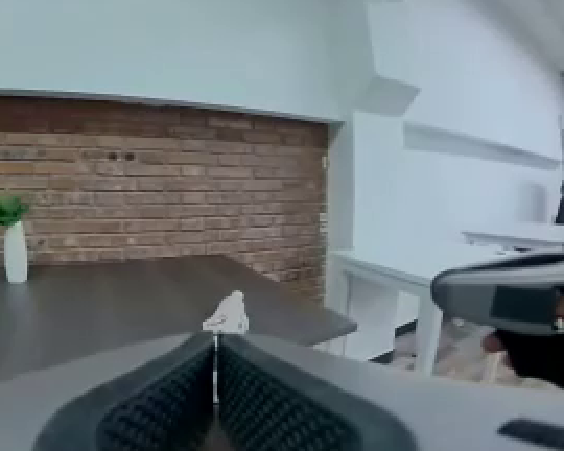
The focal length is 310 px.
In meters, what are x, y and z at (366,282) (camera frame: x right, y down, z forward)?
(0.462, 0.315, 1.756)

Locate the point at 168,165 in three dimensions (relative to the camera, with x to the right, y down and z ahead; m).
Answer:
(-0.491, -0.255, 1.289)

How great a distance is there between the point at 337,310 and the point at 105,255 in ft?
3.74

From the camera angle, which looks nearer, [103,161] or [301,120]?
[103,161]

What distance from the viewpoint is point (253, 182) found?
1539mm

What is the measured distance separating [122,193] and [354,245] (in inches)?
46.13

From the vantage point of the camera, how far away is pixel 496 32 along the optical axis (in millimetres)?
2907

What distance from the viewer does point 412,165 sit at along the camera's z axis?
216.3cm

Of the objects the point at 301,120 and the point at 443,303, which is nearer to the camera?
the point at 443,303

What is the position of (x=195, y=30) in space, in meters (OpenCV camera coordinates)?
(-0.345, -0.832, 1.146)

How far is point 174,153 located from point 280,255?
763 mm

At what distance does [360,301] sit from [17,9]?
6.893ft

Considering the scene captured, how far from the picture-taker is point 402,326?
7.720 feet

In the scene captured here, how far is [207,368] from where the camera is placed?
0.10 metres

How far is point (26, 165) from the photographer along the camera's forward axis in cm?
95.8

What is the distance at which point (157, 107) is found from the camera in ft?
4.02

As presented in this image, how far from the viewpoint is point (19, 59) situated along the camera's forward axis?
0.79m

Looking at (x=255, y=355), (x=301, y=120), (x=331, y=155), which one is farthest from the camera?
(x=331, y=155)

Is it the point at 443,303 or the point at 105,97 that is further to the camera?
the point at 105,97

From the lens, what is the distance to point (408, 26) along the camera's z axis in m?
1.59

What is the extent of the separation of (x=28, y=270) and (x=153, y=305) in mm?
577

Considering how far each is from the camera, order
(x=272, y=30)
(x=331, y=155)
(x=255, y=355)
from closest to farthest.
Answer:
(x=255, y=355) → (x=272, y=30) → (x=331, y=155)

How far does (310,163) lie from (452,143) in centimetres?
149.5
